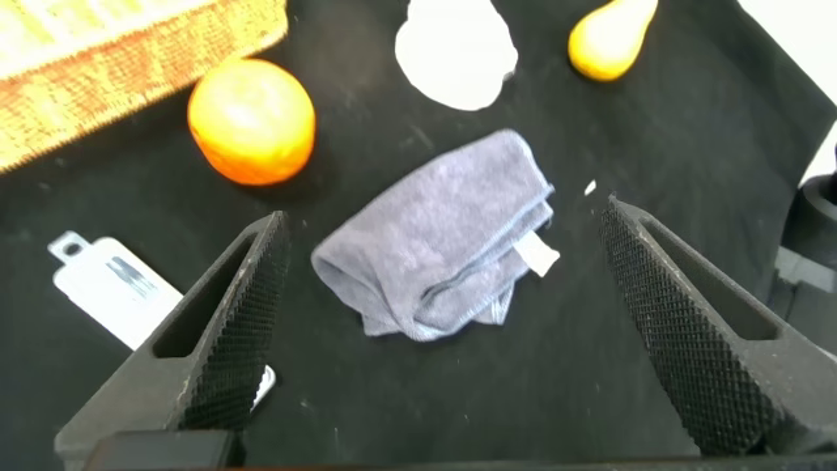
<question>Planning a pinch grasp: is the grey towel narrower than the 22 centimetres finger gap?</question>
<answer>yep</answer>
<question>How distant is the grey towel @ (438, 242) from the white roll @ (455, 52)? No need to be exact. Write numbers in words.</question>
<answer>eighteen centimetres</answer>
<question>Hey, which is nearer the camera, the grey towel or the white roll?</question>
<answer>the grey towel</answer>
